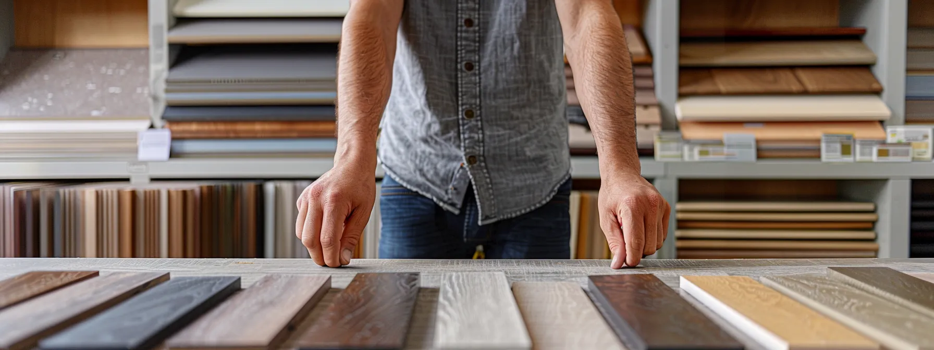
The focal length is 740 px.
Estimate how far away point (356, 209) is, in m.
1.057
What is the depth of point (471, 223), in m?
1.330
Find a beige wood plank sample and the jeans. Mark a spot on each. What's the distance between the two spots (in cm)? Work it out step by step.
Beige wood plank sample: pixel (783, 108), depth ≈ 186.7 cm
Jeans: pixel (463, 228), depth ≈ 134.0 cm
Offset across the image ≈ 84.2 cm
Depth offset = 186.7 - 134.0 = 52.7 cm
Total distance = √(offset across the image² + depth offset²) = √(84.2² + 52.7²) = 99.3 cm
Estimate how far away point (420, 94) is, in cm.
134.8
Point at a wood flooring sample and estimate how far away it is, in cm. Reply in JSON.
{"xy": [775, 53], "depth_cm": 193.0}
